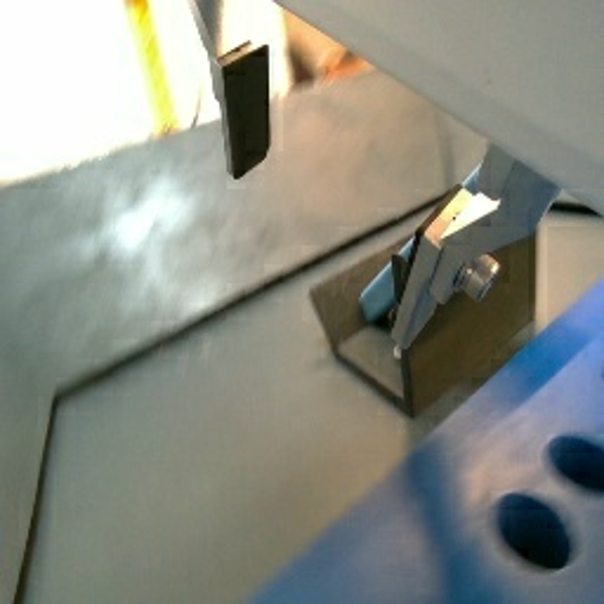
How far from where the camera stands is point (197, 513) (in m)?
0.198

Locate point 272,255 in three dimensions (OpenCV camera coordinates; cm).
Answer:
(-2.5, -4.1, 41.7)

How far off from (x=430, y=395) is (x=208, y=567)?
138 mm

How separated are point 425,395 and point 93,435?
0.791 ft

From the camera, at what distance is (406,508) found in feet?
0.359

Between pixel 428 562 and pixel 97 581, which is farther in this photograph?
pixel 97 581

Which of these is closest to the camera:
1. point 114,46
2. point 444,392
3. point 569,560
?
point 569,560

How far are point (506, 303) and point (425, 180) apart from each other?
1.009ft

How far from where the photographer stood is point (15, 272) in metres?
0.358

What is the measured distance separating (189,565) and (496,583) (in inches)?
5.43

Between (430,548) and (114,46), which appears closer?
(430,548)

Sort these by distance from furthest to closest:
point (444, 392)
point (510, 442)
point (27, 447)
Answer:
point (27, 447) → point (444, 392) → point (510, 442)

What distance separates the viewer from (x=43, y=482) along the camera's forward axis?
0.248 m

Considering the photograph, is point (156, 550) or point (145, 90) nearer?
point (156, 550)

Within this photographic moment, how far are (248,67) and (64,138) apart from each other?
1.463 feet

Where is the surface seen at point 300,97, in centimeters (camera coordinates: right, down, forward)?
(0.8, -22.2, 52.6)

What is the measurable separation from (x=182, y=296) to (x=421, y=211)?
317mm

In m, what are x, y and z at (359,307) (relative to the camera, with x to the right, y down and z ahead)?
(0.051, 0.002, 0.290)

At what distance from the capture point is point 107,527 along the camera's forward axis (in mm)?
205

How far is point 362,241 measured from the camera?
45.8 centimetres

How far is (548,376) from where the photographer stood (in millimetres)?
136

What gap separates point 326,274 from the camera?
40.8 centimetres

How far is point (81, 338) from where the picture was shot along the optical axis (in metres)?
0.347
